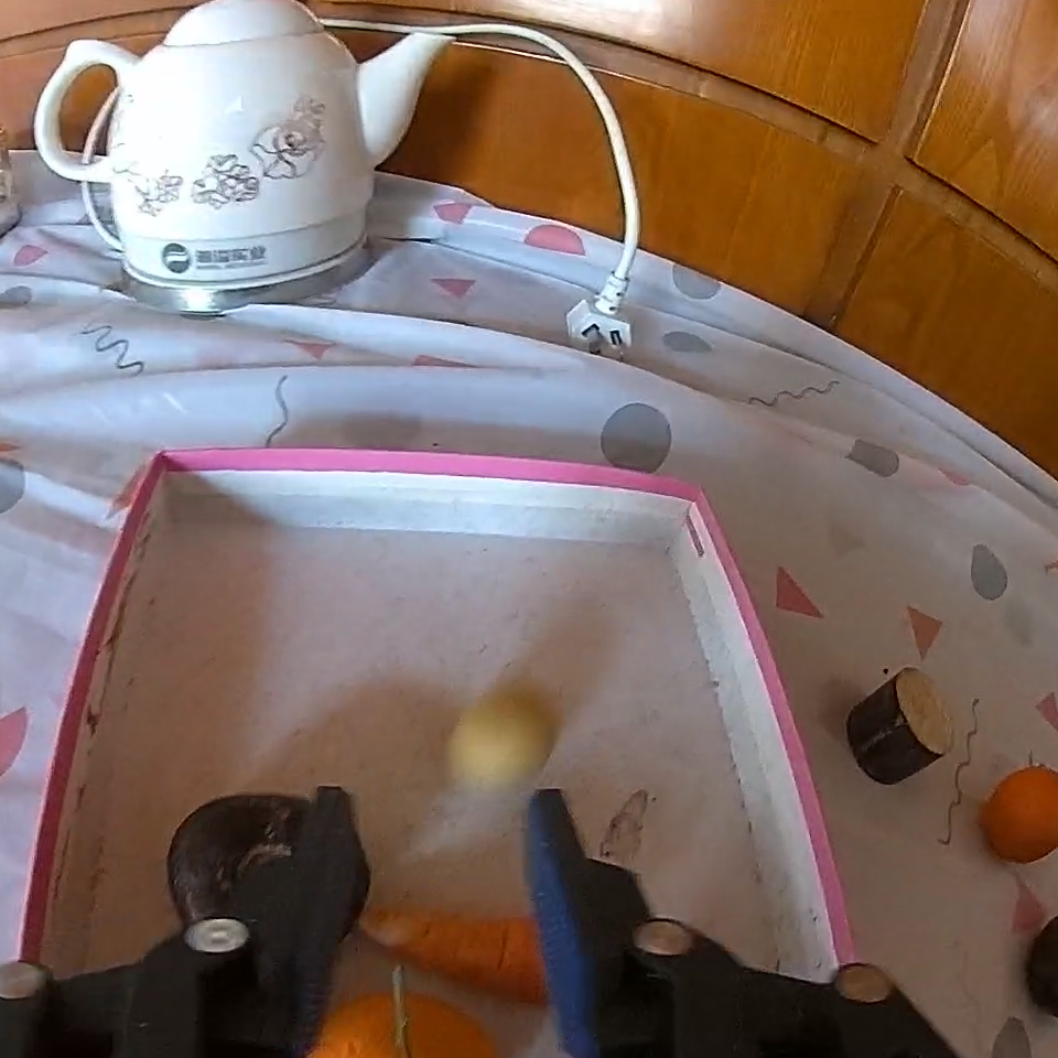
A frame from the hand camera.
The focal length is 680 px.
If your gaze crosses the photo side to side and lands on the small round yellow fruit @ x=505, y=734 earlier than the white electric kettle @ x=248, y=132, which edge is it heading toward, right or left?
Left.
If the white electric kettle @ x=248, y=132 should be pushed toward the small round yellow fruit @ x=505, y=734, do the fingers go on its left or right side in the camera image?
Left.
